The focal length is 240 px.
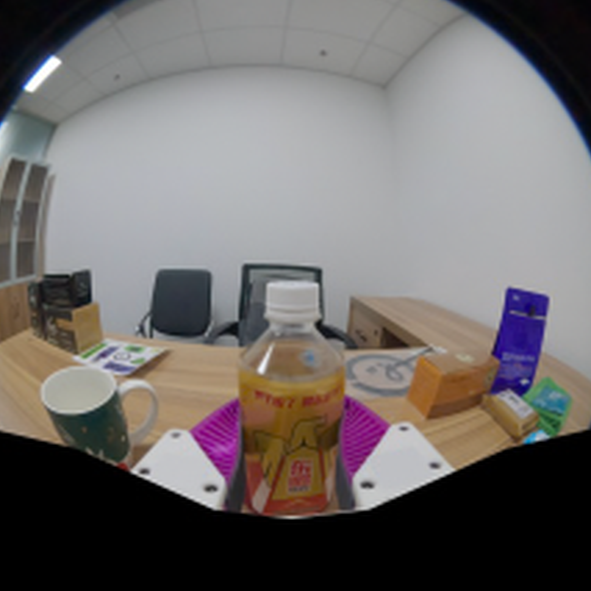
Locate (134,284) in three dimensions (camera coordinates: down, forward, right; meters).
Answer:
(-0.082, 1.439, -1.136)

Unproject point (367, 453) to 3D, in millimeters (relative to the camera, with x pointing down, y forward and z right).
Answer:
(61, 76, 28)

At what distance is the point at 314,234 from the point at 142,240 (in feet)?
3.898

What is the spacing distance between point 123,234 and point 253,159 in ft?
3.481

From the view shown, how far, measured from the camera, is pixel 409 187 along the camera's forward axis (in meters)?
1.397

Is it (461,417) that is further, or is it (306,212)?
(306,212)

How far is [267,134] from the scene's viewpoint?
139.6 cm

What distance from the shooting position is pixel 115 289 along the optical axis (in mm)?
1417

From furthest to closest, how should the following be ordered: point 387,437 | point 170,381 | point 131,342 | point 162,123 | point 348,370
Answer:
point 162,123 → point 131,342 → point 348,370 → point 170,381 → point 387,437

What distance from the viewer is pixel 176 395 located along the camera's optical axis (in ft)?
0.985

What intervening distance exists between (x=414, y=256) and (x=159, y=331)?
1.607 meters

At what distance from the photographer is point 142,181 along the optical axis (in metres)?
1.324

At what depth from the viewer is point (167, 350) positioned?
446 mm

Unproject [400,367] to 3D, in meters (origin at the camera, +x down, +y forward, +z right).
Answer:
(0.143, 0.435, 0.210)

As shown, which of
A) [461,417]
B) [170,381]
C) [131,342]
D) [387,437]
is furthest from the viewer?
[131,342]

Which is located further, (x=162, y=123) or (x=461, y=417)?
(x=162, y=123)

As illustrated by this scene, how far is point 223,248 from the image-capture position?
4.897 ft

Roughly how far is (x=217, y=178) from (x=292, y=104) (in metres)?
0.815

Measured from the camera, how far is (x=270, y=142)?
1411mm

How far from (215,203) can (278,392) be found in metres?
1.574

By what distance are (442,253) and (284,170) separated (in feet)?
3.633

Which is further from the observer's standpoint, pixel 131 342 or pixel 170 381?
pixel 131 342

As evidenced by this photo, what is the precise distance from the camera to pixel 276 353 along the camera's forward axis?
0.103 m
